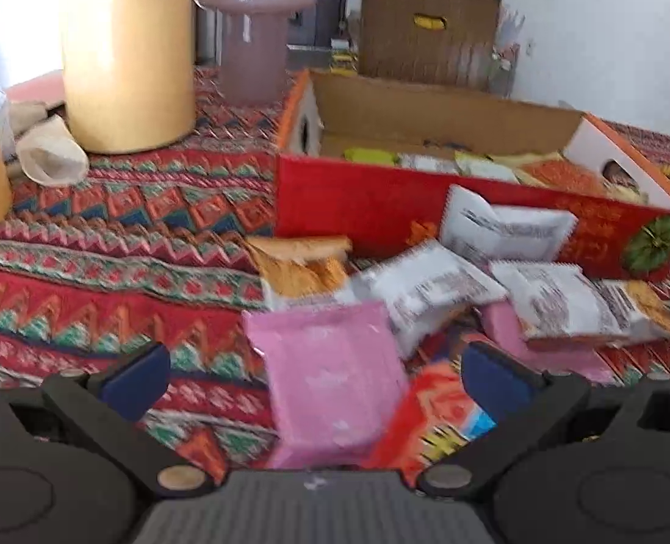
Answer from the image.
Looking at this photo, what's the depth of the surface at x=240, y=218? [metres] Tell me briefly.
The surface at x=240, y=218 is at a depth of 0.320 m.

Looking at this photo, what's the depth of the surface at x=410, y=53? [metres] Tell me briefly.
The surface at x=410, y=53 is at a depth of 1.142 m.

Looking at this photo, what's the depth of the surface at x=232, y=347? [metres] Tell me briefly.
The surface at x=232, y=347 is at a depth of 0.229 m.

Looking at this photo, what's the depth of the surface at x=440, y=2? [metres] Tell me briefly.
The surface at x=440, y=2 is at a depth of 1.075 m.

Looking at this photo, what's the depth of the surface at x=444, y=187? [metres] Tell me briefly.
The surface at x=444, y=187 is at a depth of 0.262 m.

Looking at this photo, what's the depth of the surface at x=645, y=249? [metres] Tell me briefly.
The surface at x=645, y=249 is at a depth of 0.287 m.

